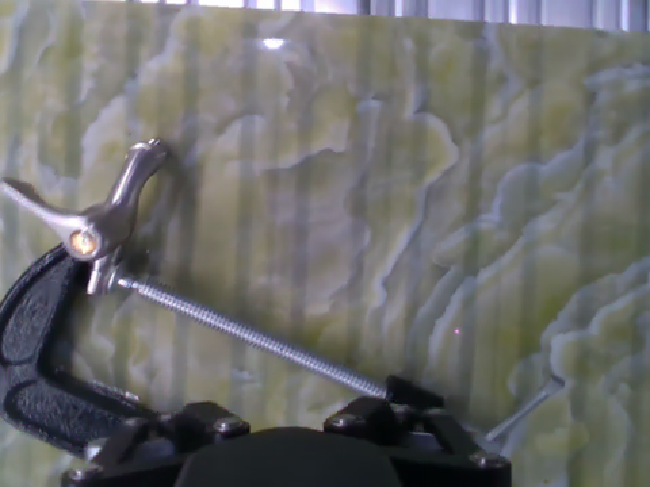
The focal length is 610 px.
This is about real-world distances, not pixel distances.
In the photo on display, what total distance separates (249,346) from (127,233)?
0.115 m

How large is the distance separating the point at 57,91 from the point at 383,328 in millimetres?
279

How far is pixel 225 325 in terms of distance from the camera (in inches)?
16.15

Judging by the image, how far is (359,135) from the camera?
428 mm

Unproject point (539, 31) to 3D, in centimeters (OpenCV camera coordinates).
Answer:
(15.0, -14.8, 43.6)

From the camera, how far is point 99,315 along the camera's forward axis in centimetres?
41.7

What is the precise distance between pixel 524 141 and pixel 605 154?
5.7 centimetres

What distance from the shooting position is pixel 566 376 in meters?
0.437

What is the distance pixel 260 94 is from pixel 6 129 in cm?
17.7

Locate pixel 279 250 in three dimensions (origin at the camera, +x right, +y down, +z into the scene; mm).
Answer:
(-32, 5, 426)

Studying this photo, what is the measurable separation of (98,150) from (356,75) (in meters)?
0.187

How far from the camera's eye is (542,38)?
0.436 m

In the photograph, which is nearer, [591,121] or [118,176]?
[118,176]

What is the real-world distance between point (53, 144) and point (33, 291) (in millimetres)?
102

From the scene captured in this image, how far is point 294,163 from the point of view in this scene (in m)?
0.426

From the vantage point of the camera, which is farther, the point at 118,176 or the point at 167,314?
the point at 167,314

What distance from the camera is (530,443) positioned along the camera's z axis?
0.436m

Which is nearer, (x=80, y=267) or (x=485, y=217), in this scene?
(x=80, y=267)

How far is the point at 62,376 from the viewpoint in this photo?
1.344 ft

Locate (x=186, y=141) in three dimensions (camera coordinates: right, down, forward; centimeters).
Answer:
(-9.7, -7.1, 42.1)

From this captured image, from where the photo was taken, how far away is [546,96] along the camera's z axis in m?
0.436
